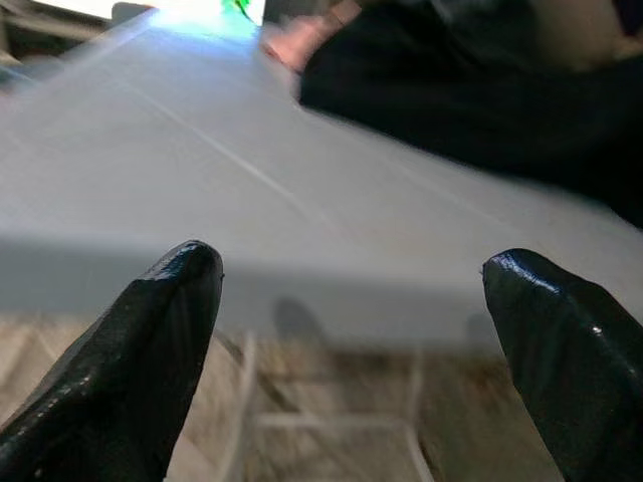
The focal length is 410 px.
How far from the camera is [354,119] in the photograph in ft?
1.215

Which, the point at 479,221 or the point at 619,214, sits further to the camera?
the point at 619,214

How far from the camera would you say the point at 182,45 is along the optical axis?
1.519ft

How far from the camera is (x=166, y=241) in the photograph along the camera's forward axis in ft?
0.504

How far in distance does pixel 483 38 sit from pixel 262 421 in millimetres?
675

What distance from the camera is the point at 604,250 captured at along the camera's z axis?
263 mm

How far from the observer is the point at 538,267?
0.084 metres

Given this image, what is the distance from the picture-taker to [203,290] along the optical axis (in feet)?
0.285

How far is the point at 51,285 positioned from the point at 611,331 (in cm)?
16.9

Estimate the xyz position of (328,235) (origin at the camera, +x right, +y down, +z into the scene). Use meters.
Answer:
(0.003, -0.002, 0.191)

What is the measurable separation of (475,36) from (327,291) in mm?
348

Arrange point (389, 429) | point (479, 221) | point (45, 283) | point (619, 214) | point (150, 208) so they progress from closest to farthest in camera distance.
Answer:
point (45, 283) → point (150, 208) → point (479, 221) → point (619, 214) → point (389, 429)

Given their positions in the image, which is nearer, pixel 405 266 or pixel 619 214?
pixel 405 266

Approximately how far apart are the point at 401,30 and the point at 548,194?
8.08 inches

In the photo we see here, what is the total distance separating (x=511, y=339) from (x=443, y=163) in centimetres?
26.2

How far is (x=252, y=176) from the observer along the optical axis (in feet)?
0.740

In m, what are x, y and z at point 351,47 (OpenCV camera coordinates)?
(0.028, -0.187, 0.392)

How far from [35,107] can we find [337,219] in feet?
0.610

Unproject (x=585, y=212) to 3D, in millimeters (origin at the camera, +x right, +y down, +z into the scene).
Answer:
(208, -22, 320)

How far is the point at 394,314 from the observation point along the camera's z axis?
0.611ft

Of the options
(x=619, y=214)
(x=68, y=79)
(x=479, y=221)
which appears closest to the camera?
(x=479, y=221)

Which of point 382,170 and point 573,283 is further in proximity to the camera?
point 382,170

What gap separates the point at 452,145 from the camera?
35.4 centimetres
